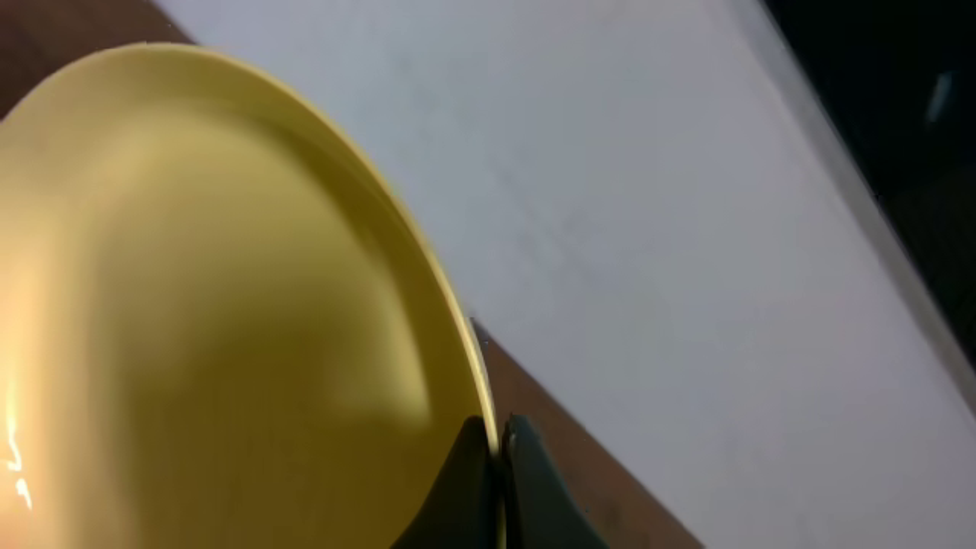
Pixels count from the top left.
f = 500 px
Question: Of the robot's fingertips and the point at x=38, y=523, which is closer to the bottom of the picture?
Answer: the point at x=38, y=523

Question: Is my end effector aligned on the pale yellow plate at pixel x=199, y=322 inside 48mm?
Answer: no

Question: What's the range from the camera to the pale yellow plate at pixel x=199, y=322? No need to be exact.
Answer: roughly 128mm

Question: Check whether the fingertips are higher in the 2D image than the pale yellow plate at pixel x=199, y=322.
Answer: no

